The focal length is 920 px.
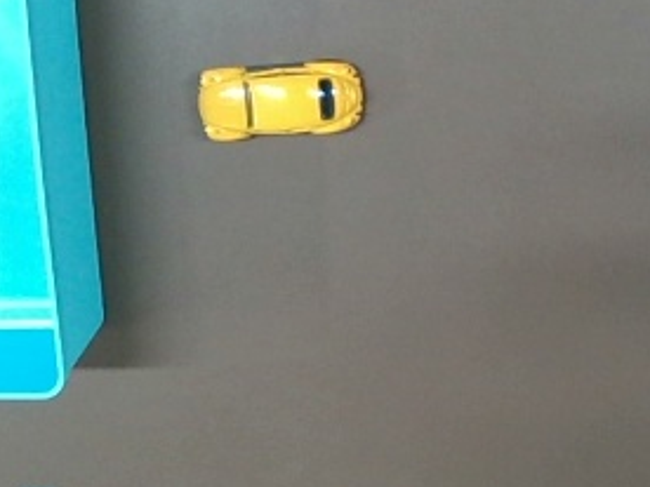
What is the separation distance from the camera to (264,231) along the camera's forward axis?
24.88 inches

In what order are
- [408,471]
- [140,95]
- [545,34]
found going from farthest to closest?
1. [408,471]
2. [140,95]
3. [545,34]

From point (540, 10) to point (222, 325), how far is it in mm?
305

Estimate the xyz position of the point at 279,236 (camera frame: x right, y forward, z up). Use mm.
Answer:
(-31, 632, 5)

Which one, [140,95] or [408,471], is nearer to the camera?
[140,95]

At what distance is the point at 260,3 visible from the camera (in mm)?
596

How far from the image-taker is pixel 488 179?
607 mm

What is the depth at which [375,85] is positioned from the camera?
601 millimetres

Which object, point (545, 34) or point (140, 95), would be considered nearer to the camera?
point (545, 34)

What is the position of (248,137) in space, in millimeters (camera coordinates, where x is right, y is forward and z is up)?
(-50, 617, 72)

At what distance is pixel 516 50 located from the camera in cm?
58.5

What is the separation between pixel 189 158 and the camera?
0.626m

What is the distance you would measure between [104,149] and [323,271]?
0.170 m

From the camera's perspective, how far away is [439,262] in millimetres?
624

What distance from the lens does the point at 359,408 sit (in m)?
0.656

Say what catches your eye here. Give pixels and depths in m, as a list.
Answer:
- bin (69, 104): 0.592 m
- car (281, 104): 0.576 m

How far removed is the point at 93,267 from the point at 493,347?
0.921 feet

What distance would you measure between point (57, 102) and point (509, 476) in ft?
1.314
